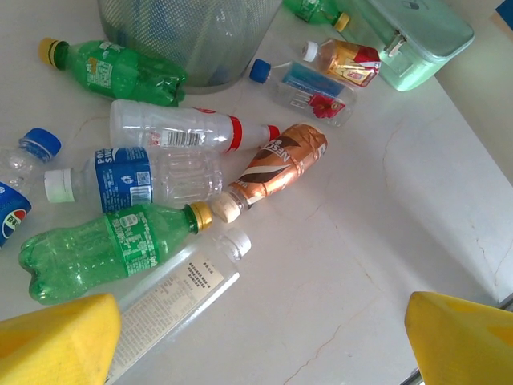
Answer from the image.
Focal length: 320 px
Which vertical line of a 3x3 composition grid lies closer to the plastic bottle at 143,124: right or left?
Left.
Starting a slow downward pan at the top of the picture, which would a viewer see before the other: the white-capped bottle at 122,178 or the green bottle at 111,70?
The green bottle.
